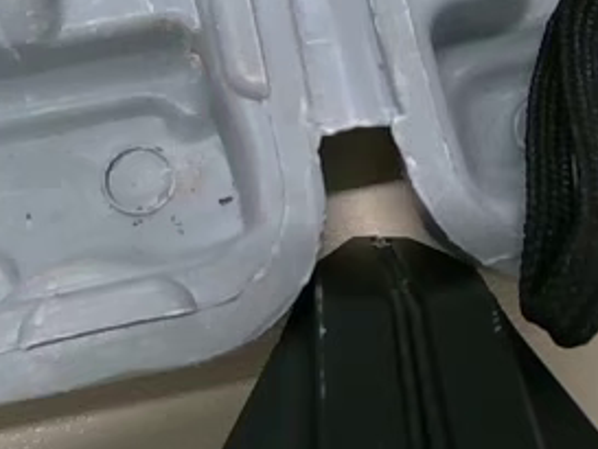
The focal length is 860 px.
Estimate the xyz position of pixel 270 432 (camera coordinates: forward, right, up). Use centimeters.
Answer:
(6.7, -0.2, -1.6)

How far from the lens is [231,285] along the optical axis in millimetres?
86

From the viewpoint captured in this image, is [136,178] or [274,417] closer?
[274,417]

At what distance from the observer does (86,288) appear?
0.089 meters

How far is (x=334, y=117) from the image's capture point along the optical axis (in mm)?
88

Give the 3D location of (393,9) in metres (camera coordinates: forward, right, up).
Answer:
(0.091, 0.010, 0.023)

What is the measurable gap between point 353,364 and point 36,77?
0.059 m

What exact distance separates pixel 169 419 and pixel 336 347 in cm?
3.7

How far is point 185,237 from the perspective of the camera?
0.330 ft

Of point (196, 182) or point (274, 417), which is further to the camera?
point (196, 182)

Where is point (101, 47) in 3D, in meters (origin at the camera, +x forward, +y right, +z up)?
(0.102, -0.024, 0.021)

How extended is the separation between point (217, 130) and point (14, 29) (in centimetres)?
2.6

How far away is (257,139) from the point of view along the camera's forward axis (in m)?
0.090

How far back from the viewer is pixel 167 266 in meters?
0.094

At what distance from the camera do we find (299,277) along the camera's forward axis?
85 mm

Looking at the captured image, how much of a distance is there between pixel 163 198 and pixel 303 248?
0.082ft

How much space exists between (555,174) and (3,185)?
6.5 centimetres

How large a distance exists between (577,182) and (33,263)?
2.45 inches

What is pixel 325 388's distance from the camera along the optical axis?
0.067 metres

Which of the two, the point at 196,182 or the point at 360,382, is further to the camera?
the point at 196,182

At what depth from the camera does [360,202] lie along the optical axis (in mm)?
94
